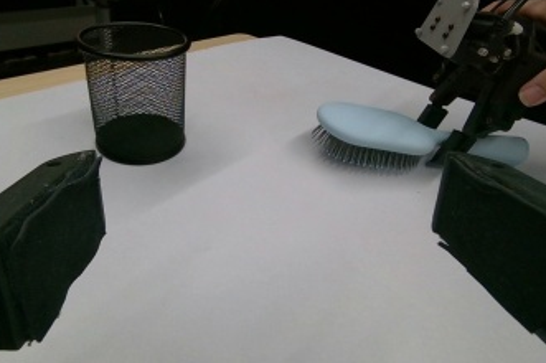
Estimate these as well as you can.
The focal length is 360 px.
(1) Hooking the cup and towing it leftward across the picture would take it which way, toward the centre or away from the centre?
Solution: Away from the centre.
(2) One statement says the hairbrush is right of the image centre; another says it is left. Which should be rejected, the first or the second?
Solution: The second.
(3) When passing the hairbrush over to the cup, does the object travel rightward in the photo?
Solution: No.
